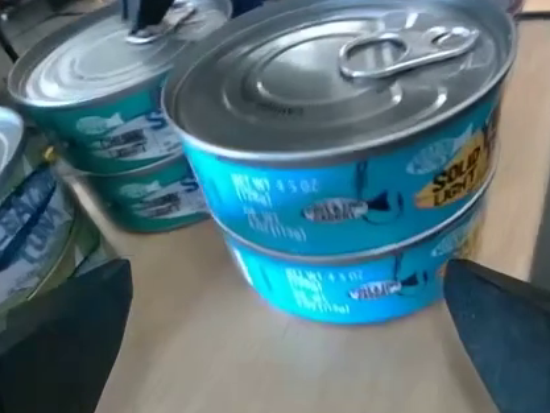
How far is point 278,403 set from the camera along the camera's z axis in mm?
109

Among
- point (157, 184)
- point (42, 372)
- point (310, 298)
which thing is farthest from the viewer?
point (157, 184)

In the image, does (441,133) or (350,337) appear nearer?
(441,133)

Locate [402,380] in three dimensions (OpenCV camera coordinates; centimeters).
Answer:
(3.1, 4.2, 10.6)

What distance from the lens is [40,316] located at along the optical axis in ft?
0.23

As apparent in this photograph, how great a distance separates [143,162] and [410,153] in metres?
0.09

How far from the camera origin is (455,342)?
0.11 meters

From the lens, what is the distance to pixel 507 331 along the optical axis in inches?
3.41

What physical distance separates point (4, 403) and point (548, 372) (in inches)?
3.48

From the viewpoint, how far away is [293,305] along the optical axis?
120mm

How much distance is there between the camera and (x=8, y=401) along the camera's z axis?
0.06 m

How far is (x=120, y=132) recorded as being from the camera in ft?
0.44

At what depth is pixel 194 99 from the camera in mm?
104

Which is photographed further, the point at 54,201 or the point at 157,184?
the point at 157,184

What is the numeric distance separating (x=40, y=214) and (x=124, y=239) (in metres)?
0.05

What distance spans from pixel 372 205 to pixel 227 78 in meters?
0.05

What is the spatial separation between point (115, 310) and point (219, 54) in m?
0.07

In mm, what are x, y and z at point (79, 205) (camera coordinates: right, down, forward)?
(-65, 0, 138)

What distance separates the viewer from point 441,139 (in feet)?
0.28

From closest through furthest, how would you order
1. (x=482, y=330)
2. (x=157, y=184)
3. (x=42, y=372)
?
(x=42, y=372) → (x=482, y=330) → (x=157, y=184)

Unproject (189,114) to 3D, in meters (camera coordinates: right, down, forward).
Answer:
(-0.021, -0.022, 0.101)

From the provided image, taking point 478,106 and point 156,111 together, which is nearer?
point 478,106

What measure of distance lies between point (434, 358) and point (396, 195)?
45 mm
